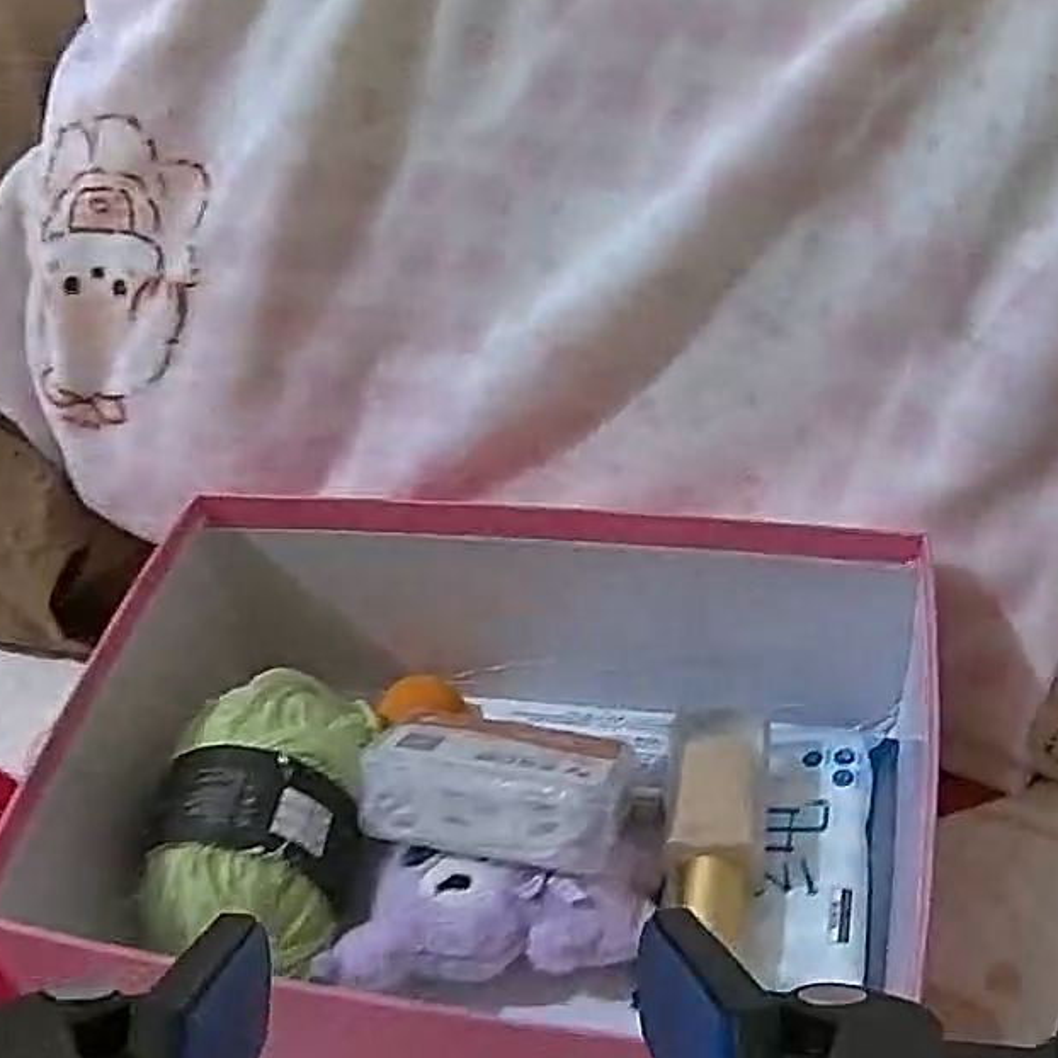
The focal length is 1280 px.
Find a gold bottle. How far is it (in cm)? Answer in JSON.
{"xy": [716, 825], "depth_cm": 42.4}
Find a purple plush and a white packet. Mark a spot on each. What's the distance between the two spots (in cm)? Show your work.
Purple plush: pixel (466, 919), depth ≈ 42.1 cm
White packet: pixel (500, 800), depth ≈ 42.7 cm
Gap in the image plane ≈ 4.1 cm
Depth gap = 42.7 − 42.1 = 0.6 cm
Total distance = √(gap in the image plane² + depth gap²) = √(4.1² + 0.6²) = 4.1 cm
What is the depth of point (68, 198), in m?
0.502
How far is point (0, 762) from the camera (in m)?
0.555
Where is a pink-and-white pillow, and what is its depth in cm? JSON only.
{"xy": [807, 247], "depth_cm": 41.5}
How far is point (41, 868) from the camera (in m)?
0.407
